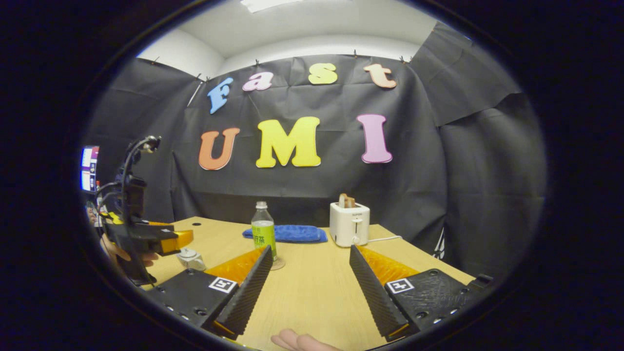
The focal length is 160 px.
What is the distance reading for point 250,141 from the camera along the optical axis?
84.2 cm

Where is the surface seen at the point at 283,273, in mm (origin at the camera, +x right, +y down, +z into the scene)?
(-81, 287, 342)

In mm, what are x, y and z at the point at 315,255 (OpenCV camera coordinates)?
(4, 286, 459)

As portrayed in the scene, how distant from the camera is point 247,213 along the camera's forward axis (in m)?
0.796

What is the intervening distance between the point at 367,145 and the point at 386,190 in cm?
28.1

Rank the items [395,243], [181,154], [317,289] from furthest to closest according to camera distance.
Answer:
[181,154] → [395,243] → [317,289]

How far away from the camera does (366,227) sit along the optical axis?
505 mm

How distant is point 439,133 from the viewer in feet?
2.165

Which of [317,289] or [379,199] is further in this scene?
[379,199]

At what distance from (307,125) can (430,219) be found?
2.980ft

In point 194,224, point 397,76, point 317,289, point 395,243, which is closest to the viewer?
point 317,289

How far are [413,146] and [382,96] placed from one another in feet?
1.290

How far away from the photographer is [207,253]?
0.381 meters

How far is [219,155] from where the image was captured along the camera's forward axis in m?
0.854

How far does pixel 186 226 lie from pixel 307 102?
1.082m

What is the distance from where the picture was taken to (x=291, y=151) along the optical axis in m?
0.799

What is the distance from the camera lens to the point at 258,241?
1.185 ft

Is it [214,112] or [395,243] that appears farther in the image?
[214,112]

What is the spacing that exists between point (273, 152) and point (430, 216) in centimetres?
95.5

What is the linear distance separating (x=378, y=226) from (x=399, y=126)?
24.68 inches

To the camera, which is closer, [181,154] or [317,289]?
[317,289]

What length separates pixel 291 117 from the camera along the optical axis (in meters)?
0.830

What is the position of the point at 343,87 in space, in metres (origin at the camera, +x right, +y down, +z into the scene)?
(0.187, -0.660, 0.823)
